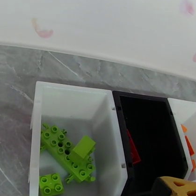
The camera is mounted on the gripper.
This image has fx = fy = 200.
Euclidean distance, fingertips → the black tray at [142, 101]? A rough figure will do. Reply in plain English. The separation between the fingertips and the black tray at [142, 101] measures 27 centimetres.
